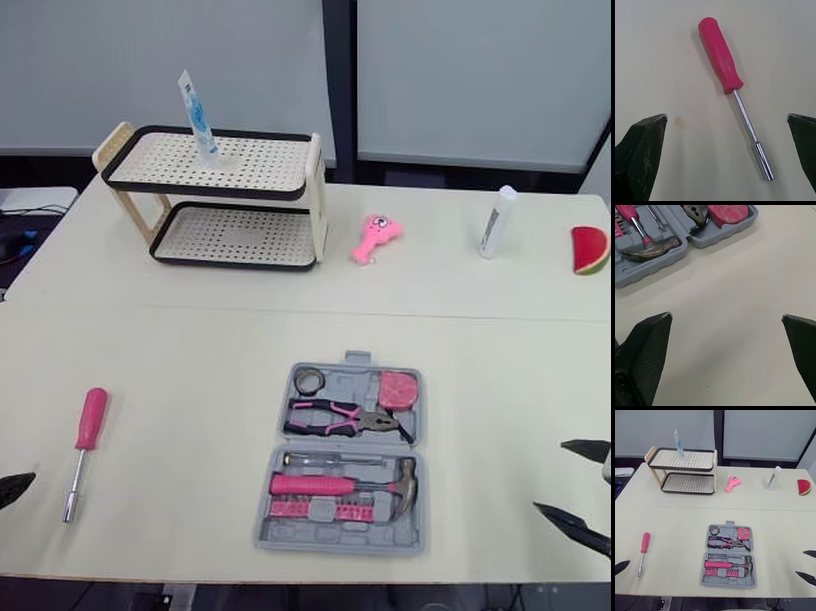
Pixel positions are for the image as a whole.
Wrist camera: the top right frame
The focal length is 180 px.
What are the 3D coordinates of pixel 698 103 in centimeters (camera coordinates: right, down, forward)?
(-1.6, 0.2, 17.0)

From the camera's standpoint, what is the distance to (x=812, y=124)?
0.078 metres

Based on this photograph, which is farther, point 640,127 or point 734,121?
point 734,121

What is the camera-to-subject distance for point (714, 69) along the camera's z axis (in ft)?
0.608

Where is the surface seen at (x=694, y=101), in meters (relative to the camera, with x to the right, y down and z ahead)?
(-0.020, 0.001, 0.170)

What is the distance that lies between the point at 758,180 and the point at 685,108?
0.091 m

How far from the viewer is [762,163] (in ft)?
0.496

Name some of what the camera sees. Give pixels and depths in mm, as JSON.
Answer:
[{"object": "screwdriver", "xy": [723, 66], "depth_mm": 171}]

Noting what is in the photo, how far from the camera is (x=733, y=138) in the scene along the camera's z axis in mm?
162

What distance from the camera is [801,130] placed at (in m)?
0.088

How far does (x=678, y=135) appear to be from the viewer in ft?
0.509

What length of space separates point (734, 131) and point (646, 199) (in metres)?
0.107

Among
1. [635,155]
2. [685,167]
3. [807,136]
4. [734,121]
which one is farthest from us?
[734,121]

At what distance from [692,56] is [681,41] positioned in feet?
0.075

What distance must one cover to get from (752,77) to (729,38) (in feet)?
0.177

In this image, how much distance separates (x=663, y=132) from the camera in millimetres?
95

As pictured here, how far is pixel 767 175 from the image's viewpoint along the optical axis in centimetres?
14.9

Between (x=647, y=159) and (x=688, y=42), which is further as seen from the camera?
(x=688, y=42)
